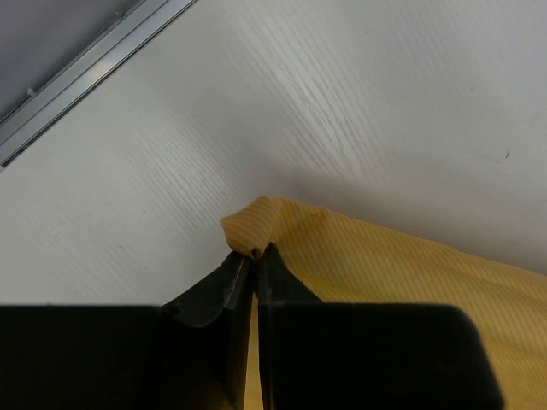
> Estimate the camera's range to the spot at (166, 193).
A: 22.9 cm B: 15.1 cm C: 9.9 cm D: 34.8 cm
A: 22.9 cm
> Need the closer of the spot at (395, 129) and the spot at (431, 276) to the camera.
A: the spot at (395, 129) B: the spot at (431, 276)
B: the spot at (431, 276)
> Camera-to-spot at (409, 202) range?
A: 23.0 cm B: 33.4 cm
A: 23.0 cm
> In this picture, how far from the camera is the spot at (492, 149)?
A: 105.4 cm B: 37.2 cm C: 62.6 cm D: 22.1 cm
D: 22.1 cm
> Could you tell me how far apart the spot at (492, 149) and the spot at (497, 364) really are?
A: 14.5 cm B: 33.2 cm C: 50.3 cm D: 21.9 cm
A: 14.5 cm
